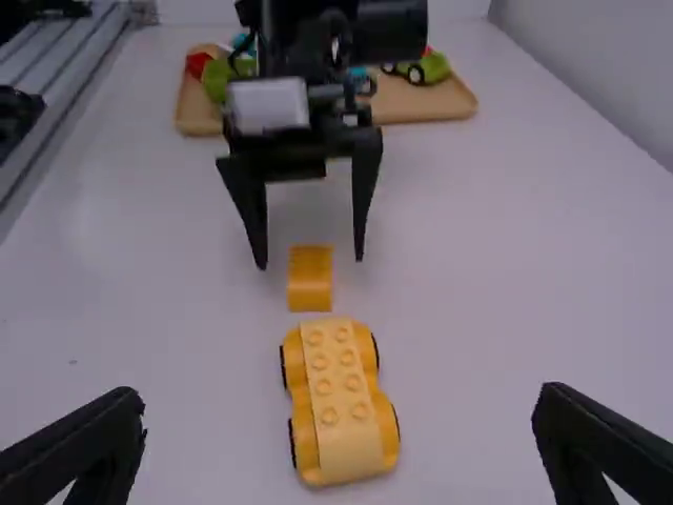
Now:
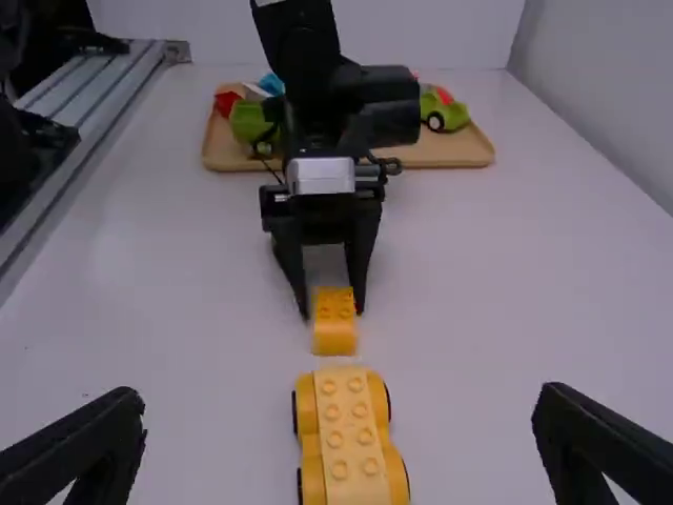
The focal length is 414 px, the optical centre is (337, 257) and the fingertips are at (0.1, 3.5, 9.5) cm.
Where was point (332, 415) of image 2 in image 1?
[320, 364]
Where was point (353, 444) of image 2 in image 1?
[342, 390]
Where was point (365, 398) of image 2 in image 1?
[352, 345]
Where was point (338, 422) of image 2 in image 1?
[326, 370]
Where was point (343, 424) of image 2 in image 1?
[331, 372]
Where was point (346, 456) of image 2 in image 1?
[335, 402]
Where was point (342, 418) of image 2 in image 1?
[330, 366]
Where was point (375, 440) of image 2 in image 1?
[364, 385]
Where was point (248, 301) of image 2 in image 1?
[229, 265]
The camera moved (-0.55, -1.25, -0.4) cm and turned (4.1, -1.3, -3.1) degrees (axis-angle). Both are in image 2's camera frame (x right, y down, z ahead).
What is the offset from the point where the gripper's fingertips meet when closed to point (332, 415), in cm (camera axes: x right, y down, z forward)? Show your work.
Same point in image 1: (320, 364)
Lens distortion: small
Corrected for the turn = (320, 364) rotated by (-4.1, 1.3, 3.1) degrees = (322, 395)
Disparity in y = 395 - 415 = -20 px
Pixels from centre = 395 - 257 = 138 px
Depth = (focal length × move down - pixels from centre × move ahead) / disparity = (414 × (-1.25) - 138 × (-0.4)) / (-20) = (-517.5 - (-55.2)) / (-20) = -462.3 / (-20) = 23.1 cm
Right of the camera = (x - centre x) × depth / focal length = (332 - 337) × 23.1 / 414 = -0.3 cm
Down from the camera = (y - centre y) × depth / focal length = (415 - 257) × 23.1 / 414 = 8.8 cm
Offset = (right, down, depth) - fingertips = (-0.3, 8.8, 23.1) - (0.1, 3.5, 9.5) = (-0.4, 5.3, 13.6) cm
If I closed now, would that point be between the fingertips? no
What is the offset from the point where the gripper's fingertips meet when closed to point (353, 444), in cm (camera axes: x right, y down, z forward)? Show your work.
Same point in image 1: (342, 390)
Lens distortion: small
Corrected for the turn = (342, 390) rotated by (-4.1, 1.3, 3.1) degrees = (343, 424)
Disparity in y = 424 - 444 = -20 px
Pixels from centre = 424 - 257 = 167 px
Depth = (focal length × move down - pixels from centre × move ahead) / disparity = (414 × (-1.25) - 167 × (-0.4)) / (-20) = (-517.5 - (-66.8)) / (-20) = -450.7 / (-20) = 22.5 cm
Right of the camera = (x - centre x) × depth / focal length = (353 - 337) × 22.5 / 414 = 0.9 cm
Down from the camera = (y - centre y) × depth / focal length = (444 - 257) × 22.5 / 414 = 10.2 cm
Offset = (right, down, depth) - fingertips = (0.9, 10.2, 22.5) - (0.1, 3.5, 9.5) = (0.8, 6.7, 13.0) cm
If I closed now, would that point be between the fingertips? no
